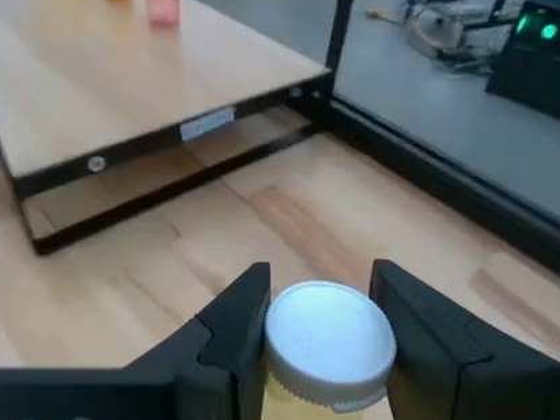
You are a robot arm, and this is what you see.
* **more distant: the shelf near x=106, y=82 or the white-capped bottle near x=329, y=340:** the shelf
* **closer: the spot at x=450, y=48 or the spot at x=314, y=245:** the spot at x=314, y=245
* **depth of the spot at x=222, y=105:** 9.4 inches
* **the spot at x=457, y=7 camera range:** 114.8 inches
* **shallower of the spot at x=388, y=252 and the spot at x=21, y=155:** the spot at x=21, y=155
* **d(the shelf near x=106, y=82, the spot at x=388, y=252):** 7.1 inches
